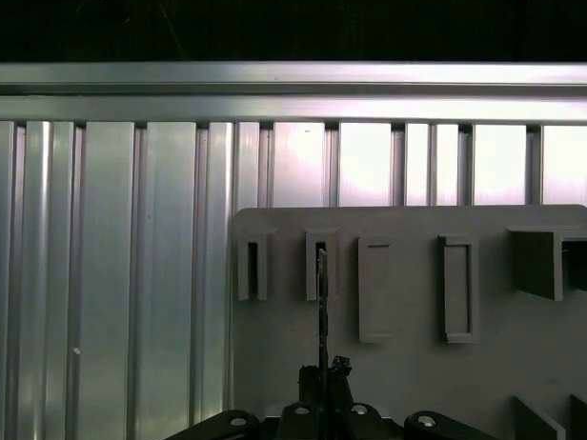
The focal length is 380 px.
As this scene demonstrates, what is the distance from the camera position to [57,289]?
0.237 meters

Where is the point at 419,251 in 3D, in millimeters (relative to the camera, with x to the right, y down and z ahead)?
(73, 18, 218)

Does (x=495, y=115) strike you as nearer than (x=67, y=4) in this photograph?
Yes

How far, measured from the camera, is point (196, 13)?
1.035m

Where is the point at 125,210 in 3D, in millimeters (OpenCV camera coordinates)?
(-104, -6, 234)

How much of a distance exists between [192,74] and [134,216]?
0.310 feet

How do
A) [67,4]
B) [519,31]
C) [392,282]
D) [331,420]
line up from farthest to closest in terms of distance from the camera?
[67,4]
[519,31]
[392,282]
[331,420]

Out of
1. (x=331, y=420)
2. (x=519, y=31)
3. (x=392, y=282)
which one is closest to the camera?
(x=331, y=420)

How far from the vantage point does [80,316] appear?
0.236m

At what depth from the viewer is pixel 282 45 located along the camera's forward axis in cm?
101.9

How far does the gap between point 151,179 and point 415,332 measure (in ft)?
0.602

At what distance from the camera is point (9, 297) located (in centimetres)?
23.8

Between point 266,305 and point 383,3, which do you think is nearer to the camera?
point 266,305

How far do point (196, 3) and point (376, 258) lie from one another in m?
1.076

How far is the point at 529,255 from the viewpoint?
200 millimetres

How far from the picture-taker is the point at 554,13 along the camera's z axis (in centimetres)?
98.4

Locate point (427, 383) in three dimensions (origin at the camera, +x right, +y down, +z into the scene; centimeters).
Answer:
(7.8, 9.5, 21.8)

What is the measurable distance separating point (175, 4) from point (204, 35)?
122mm

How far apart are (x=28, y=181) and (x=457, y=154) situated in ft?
0.876

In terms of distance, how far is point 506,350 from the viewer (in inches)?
8.47

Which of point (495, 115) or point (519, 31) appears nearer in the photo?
point (495, 115)

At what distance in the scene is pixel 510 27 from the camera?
988 millimetres

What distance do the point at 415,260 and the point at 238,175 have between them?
0.382ft
